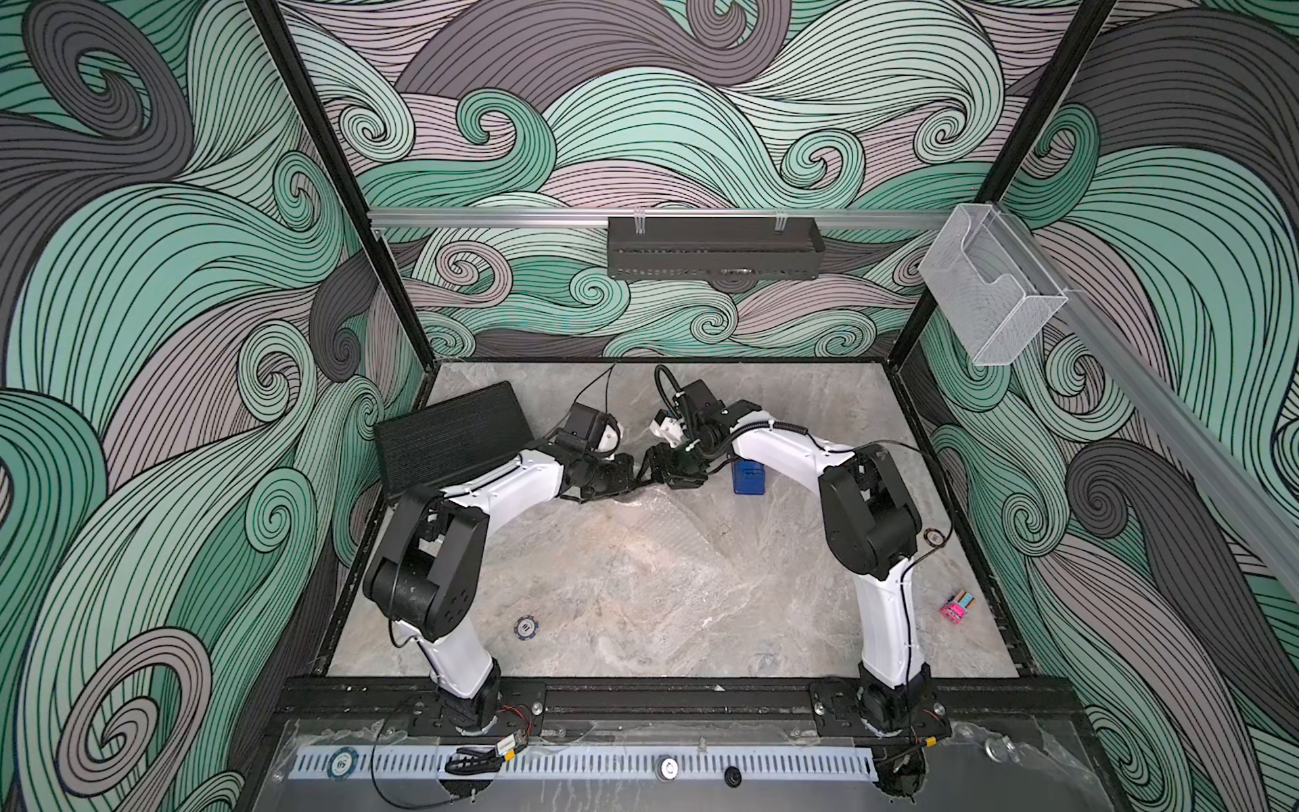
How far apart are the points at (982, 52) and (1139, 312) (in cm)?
46.1
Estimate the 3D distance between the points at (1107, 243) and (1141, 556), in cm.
44.2
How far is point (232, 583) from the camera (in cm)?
68.4
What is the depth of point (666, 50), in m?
0.773
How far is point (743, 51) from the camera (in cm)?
77.7
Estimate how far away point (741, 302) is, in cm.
116.7
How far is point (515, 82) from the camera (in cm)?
81.1
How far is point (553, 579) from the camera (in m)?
0.886
